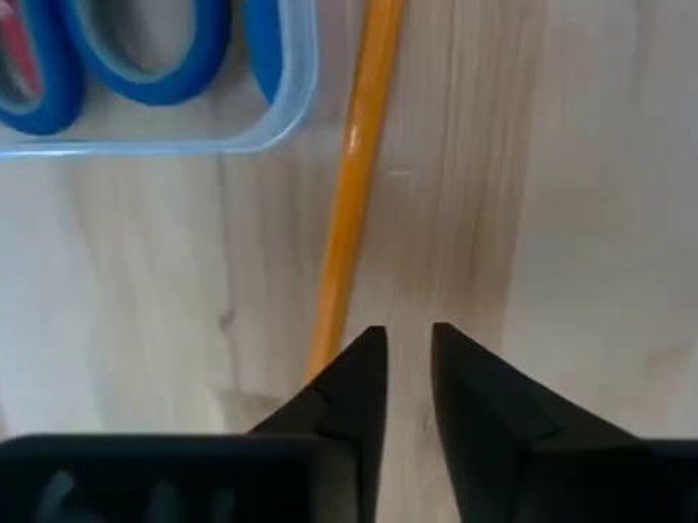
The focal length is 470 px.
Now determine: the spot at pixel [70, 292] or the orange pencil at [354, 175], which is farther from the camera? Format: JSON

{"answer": "spot at pixel [70, 292]"}

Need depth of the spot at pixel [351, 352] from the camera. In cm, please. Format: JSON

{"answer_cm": 8.8}

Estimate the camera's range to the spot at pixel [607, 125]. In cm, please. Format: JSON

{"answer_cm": 9.8}

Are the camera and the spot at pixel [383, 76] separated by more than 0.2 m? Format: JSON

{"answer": false}

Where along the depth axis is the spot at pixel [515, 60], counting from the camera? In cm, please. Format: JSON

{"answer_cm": 9.9}

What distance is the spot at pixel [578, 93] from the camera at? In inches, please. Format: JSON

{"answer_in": 3.8}

